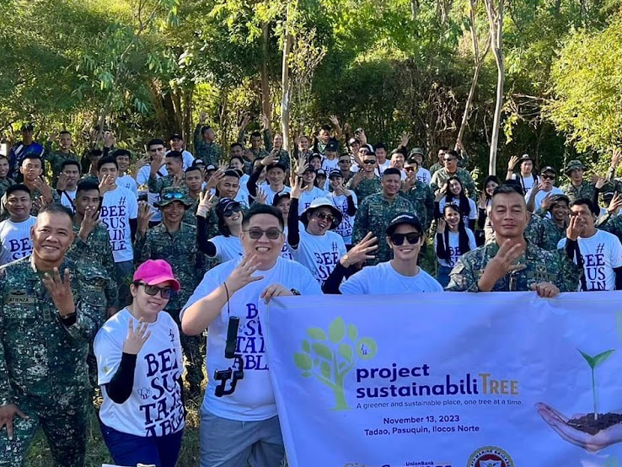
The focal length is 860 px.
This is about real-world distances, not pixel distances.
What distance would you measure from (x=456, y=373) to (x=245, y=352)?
1.15 metres

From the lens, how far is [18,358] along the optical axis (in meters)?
4.33

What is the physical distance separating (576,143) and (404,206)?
8225 millimetres

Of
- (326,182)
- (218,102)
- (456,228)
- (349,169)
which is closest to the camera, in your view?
(456,228)

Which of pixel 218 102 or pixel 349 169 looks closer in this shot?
pixel 349 169

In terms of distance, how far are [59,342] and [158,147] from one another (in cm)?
717

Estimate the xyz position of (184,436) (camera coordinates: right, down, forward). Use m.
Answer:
(-0.88, 1.40, 6.31)

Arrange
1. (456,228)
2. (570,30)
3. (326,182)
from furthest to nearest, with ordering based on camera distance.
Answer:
(570,30) → (326,182) → (456,228)

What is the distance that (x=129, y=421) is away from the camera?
13.8ft

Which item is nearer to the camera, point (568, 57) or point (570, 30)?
point (568, 57)

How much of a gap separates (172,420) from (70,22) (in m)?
13.7

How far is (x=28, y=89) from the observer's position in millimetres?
15686

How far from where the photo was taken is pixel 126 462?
4305mm

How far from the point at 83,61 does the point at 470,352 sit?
13.2 meters

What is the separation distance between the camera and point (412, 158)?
44.1ft

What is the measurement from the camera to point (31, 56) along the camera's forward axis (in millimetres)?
15508

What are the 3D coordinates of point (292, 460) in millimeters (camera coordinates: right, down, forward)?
(-90, 1151, 4595)

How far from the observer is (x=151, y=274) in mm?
4028

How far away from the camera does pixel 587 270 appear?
22.1ft

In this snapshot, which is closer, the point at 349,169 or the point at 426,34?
the point at 349,169

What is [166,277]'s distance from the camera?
3.97 metres

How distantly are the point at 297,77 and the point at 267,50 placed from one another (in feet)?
4.76

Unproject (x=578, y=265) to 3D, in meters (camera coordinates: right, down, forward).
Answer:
(2.11, 0.25, 6.75)
